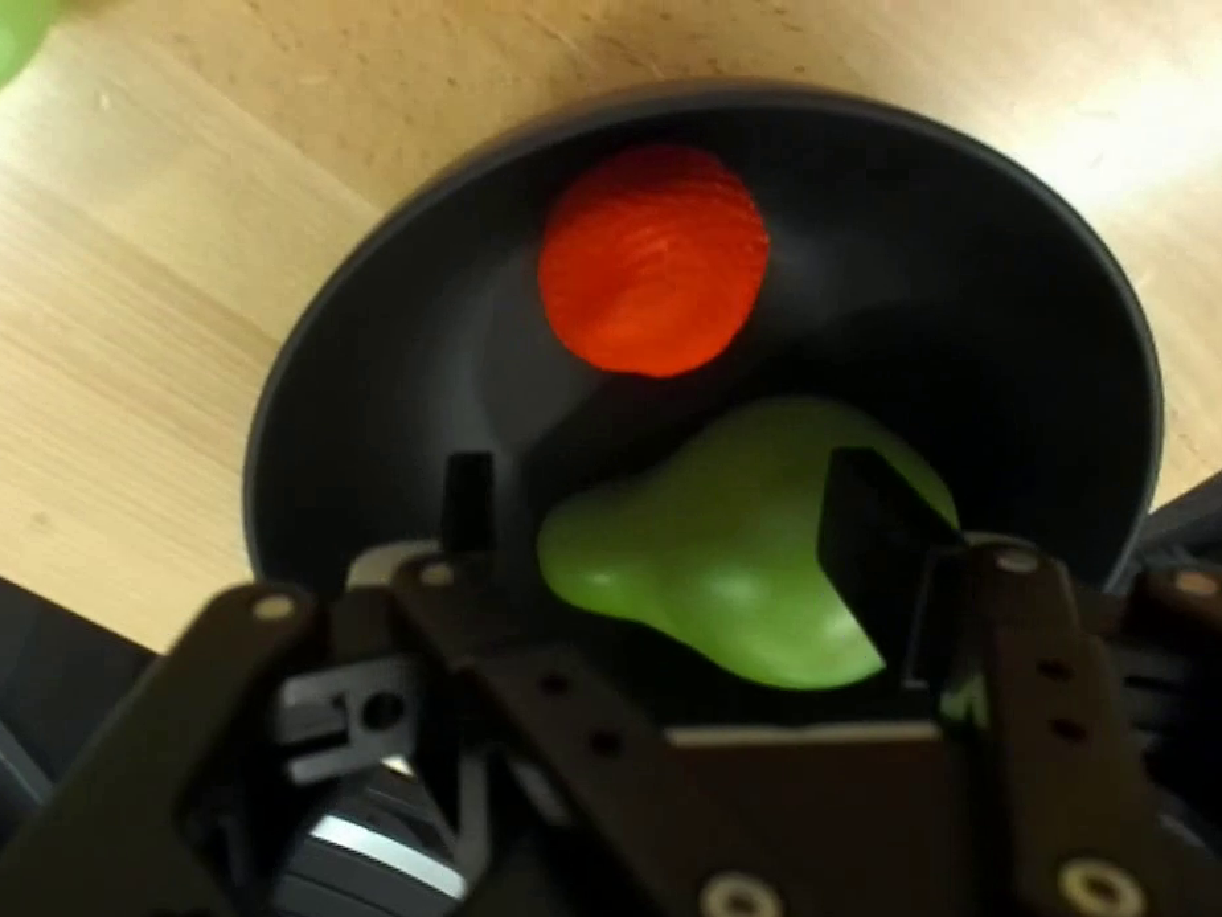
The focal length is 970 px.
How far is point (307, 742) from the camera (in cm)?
11.4
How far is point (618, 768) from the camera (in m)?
0.081
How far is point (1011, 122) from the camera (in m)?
0.197
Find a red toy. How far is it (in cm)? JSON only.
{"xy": [655, 261], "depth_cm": 16.5}
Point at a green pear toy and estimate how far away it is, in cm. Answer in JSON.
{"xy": [741, 543], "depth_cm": 19.8}
